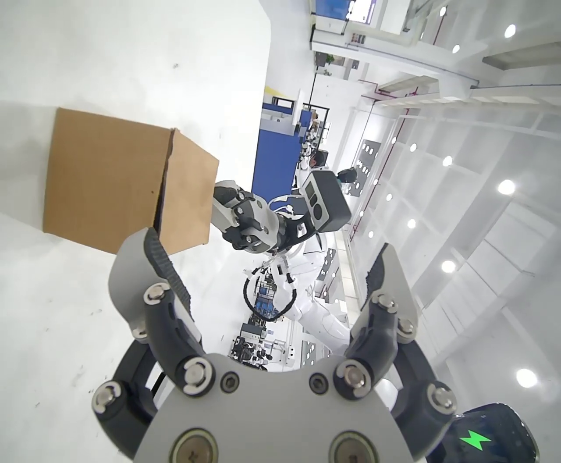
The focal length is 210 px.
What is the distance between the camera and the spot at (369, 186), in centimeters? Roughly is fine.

844 centimeters.

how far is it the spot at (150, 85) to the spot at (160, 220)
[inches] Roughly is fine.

6 inches.

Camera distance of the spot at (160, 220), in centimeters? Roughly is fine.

13 centimeters.

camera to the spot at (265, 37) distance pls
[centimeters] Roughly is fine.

46 centimeters.

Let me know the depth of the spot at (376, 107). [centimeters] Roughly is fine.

763 centimeters.

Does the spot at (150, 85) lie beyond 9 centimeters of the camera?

Yes.

